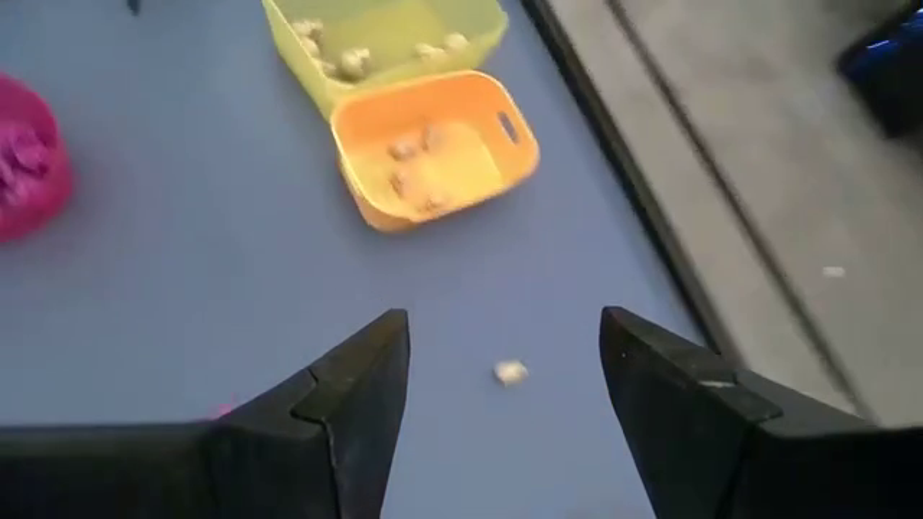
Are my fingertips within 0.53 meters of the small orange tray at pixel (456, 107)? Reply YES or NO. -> YES
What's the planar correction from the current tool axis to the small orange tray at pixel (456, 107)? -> 0.014 meters left, 0.034 meters up
